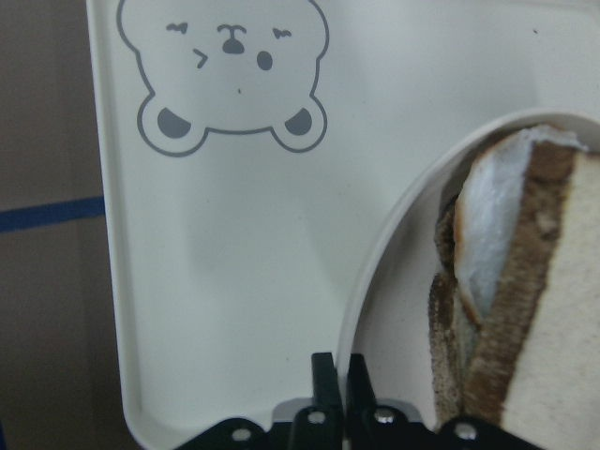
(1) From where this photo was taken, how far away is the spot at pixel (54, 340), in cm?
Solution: Approx. 19.6 centimeters.
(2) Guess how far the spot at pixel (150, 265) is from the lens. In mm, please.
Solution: Approx. 204 millimeters.
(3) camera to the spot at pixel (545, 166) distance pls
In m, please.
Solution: Approx. 0.141 meters.
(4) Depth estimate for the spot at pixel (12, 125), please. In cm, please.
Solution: Approx. 19.1 centimeters.
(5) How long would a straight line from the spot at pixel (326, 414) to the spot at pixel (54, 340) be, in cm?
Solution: Approx. 14.4 centimeters.
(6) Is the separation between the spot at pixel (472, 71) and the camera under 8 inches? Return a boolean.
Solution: False
